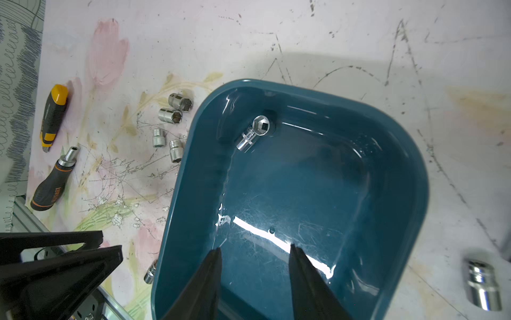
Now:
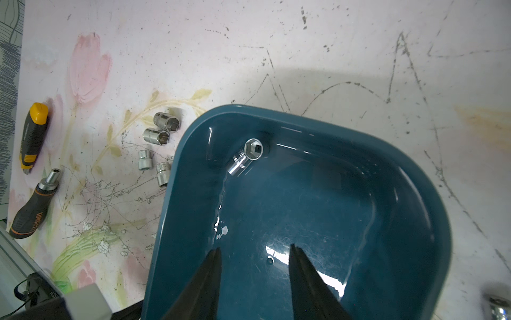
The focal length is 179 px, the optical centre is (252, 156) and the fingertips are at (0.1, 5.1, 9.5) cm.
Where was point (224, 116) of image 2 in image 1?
[236, 90]
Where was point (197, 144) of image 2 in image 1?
[210, 117]
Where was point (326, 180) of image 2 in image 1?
[326, 156]
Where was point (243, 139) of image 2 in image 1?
[251, 117]
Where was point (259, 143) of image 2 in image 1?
[266, 121]
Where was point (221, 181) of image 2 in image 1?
[229, 157]
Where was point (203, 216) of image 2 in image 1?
[211, 190]
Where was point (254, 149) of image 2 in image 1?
[261, 127]
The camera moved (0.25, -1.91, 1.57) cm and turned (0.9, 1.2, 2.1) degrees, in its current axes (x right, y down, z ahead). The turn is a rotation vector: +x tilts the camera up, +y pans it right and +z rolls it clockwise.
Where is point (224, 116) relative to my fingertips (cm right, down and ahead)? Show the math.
Same point in image 1: (236, 90)
Lens distortion: small, but non-square pixels can throw off triangulation
Estimated depth ≈ 12.4 cm
Right of the camera ≈ -2.0 cm
Down from the camera ≈ -2.6 cm
From the fingertips = (right, down, depth) − fingertips = (-2.0, -2.6, 12.4) − (0.1, 5.1, 9.5) = (-2.1, -7.7, 2.9) cm
Would closing now pinch that exact spot? no
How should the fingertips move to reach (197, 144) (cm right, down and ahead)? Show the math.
Same point in image 1: (210, 117)
Lens distortion: small, but non-square pixels can throw off triangulation
Estimated depth ≈ 14.2 cm
Right of the camera = (x − centre x) × depth / focal length = (197 − 252) × 14.2 / 179 = -4.4 cm
Down from the camera = (y − centre y) × depth / focal length = (144 − 156) × 14.2 / 179 = -1.0 cm
From the fingertips = (right, down, depth) − fingertips = (-4.4, -1.0, 14.2) − (0.1, 5.1, 9.5) = (-4.5, -6.1, 4.7) cm
Would closing now pinch that exact spot? no
